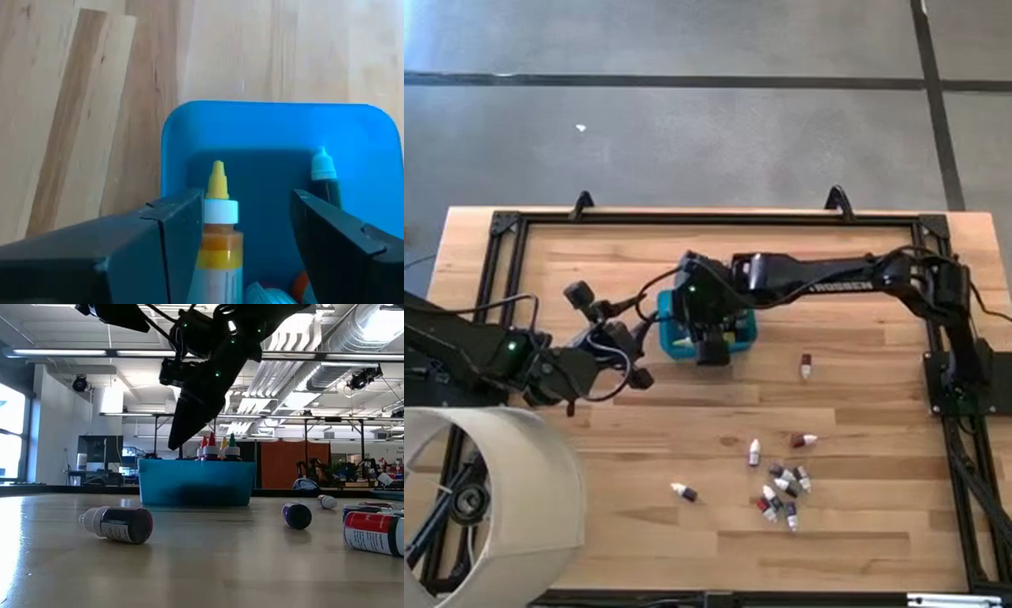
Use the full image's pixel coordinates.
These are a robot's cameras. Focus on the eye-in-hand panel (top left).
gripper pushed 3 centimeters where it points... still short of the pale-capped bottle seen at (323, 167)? yes
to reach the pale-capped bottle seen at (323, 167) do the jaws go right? yes
